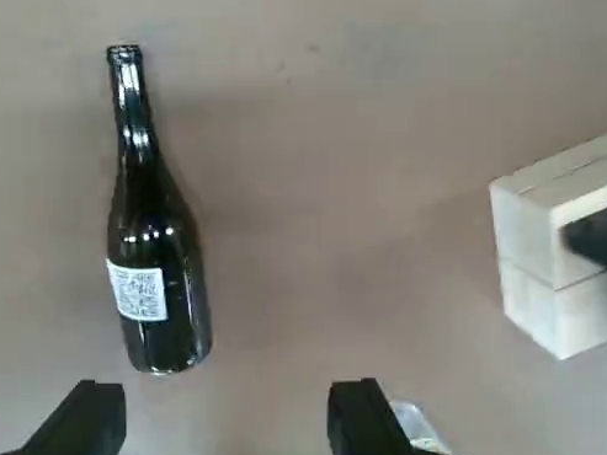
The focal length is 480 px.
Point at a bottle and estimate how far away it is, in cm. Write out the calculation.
Location: (154, 256)
Edge pixels: (125, 45), (169, 373)
Span in the image = sqrt((169 - 125)^2 + (373 - 45)^2) = 331 px
Actual span: about 29.1 cm
Depth = focal length * actual span / span in the image = 480 * 29.1 / 331 = 42.2 cm
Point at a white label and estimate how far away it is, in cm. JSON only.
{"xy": [138, 289], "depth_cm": 41.4}
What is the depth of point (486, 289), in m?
0.601
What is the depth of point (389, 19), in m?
0.449
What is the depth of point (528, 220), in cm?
49.8
